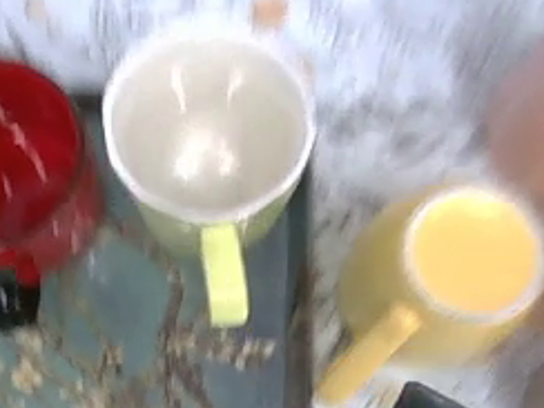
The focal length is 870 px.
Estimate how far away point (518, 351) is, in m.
0.429
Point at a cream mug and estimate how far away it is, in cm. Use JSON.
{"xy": [208, 108], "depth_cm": 37.7}
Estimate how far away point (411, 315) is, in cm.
34.6
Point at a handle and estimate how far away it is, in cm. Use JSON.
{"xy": [375, 346], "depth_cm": 36.0}
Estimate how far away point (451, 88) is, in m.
0.452
